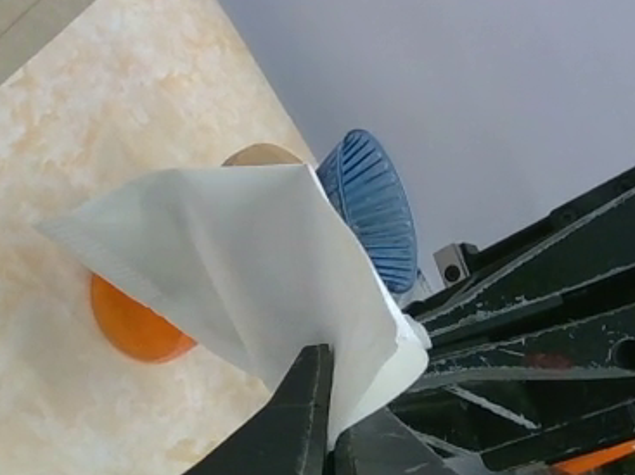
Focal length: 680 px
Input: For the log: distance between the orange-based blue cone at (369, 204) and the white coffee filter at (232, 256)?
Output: About 27.8 centimetres
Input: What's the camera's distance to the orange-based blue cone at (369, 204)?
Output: About 41.7 centimetres
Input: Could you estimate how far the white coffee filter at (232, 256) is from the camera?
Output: About 14.5 centimetres
